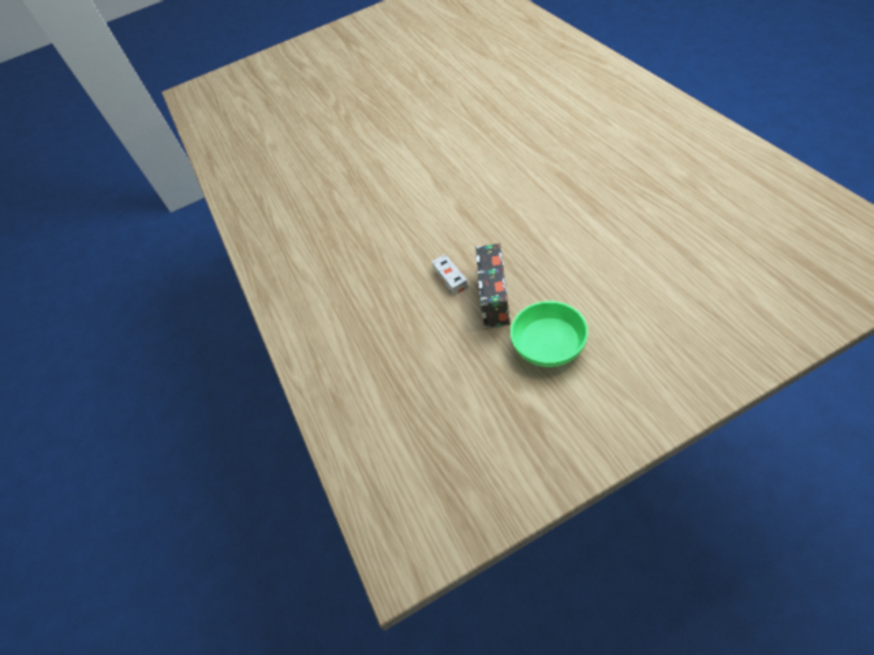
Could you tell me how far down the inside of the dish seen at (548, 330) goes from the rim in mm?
~29 millimetres
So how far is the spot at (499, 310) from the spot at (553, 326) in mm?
~99 millimetres
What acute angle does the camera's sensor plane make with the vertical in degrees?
~52 degrees
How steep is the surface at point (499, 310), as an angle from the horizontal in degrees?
~90 degrees
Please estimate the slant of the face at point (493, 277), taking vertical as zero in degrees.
~90 degrees
